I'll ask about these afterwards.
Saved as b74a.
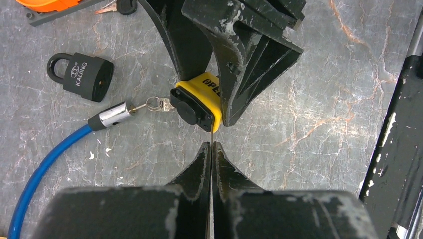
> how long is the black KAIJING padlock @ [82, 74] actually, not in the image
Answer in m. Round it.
0.09
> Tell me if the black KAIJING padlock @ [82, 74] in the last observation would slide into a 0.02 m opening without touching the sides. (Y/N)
N
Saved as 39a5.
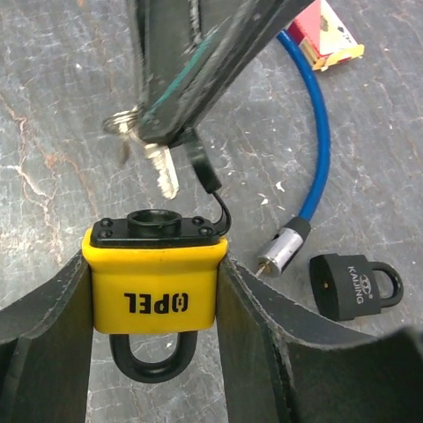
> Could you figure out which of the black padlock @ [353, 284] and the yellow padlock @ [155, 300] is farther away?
black padlock
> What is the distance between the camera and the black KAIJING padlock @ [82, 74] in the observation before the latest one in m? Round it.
0.27
